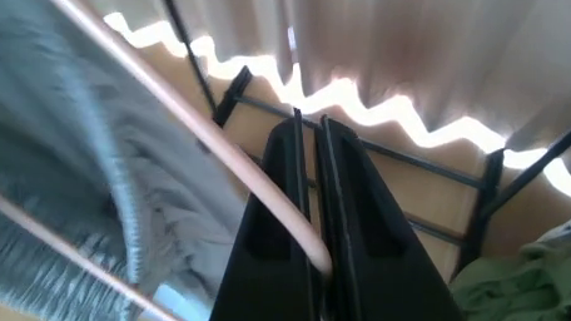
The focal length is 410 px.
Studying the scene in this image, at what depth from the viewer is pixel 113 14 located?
1.122m

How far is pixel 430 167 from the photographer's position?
3.327 feet

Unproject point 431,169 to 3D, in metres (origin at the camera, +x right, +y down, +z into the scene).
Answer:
(0.362, 0.023, 1.016)

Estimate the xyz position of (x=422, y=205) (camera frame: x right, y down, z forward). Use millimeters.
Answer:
(332, 108, 992)

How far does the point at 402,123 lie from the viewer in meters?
1.070

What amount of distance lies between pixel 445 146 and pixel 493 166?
0.123 metres

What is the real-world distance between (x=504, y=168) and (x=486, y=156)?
0.051m

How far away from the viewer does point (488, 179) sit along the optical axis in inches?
39.09

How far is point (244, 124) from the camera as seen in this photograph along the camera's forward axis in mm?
1119

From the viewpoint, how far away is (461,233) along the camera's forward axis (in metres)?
0.960

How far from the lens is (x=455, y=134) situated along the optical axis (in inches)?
41.69

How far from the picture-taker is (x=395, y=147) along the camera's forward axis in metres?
1.050

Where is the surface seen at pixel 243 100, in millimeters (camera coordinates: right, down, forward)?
(-118, -168, 1143)

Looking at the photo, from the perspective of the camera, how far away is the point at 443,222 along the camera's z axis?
0.973 metres
